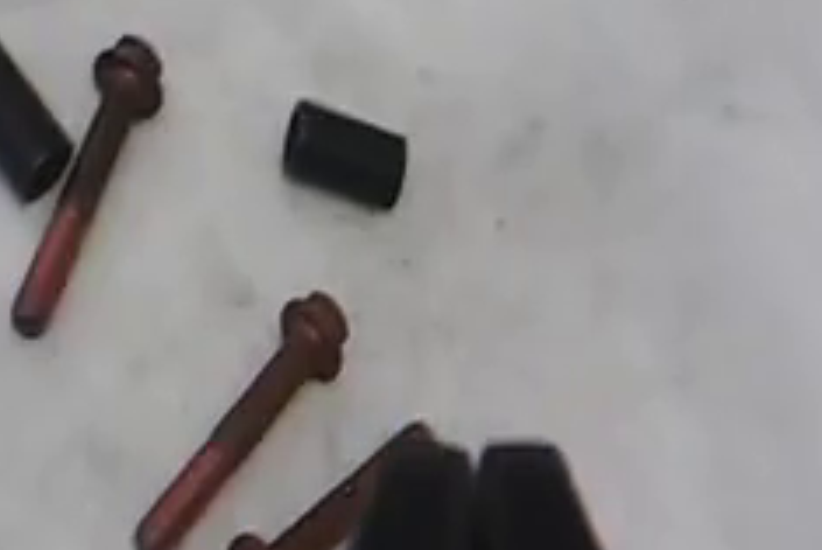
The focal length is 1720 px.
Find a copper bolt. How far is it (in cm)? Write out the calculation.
Position in the image: (127, 71)
Edge pixels: (43, 330), (142, 42)
Apparent size = √((142 - 43)² + (330 - 42)²) = 305 px
Physical size ≈ 7.2 cm
Depth = focal length × physical size / apparent size = 1720 × 7.2 / 305 = 40.6 cm
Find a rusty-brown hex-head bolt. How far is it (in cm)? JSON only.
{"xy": [313, 327], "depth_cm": 38.8}
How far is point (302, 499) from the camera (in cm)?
37.6
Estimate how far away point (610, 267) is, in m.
0.438
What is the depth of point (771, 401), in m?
0.432
